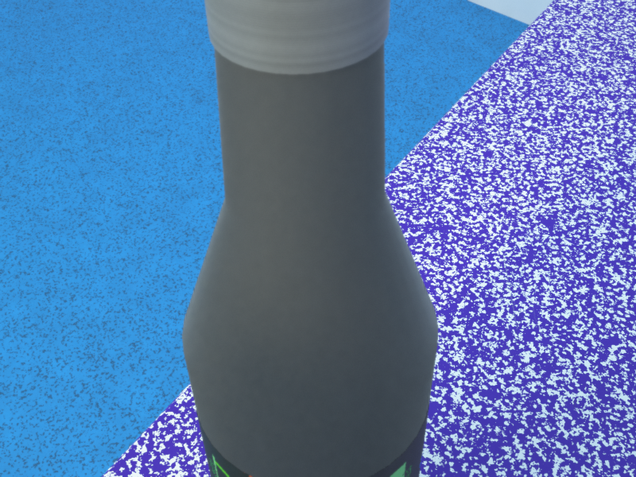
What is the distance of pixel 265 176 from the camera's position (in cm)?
13.2

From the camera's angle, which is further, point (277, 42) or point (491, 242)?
point (491, 242)

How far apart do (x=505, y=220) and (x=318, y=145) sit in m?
0.300

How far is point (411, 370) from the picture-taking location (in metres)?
0.163

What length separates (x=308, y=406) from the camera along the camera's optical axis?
6.10 inches

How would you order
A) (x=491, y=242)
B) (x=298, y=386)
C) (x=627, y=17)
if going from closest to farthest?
(x=298, y=386) < (x=491, y=242) < (x=627, y=17)

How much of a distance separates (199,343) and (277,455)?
0.097ft

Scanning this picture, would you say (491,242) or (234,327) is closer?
(234,327)

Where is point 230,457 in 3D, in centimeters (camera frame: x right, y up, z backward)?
(-2.0, -5.1, -17.7)

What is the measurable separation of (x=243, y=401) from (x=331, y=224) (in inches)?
1.80

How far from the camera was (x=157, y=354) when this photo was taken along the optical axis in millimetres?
1534

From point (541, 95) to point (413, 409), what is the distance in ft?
1.220

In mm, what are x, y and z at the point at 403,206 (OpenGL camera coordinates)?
(47, 18, -419)

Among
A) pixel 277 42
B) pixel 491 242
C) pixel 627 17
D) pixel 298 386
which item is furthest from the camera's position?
pixel 627 17

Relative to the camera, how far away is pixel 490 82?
0.509 metres

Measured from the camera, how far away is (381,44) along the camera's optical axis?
0.122 meters

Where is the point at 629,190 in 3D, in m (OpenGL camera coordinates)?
(0.174, 0.027, -0.425)

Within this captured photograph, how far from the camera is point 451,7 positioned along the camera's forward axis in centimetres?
259.3

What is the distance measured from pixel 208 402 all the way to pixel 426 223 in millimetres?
259

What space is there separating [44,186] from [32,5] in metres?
1.046

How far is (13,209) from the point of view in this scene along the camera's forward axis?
1.867 metres

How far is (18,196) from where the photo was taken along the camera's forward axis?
6.241 feet
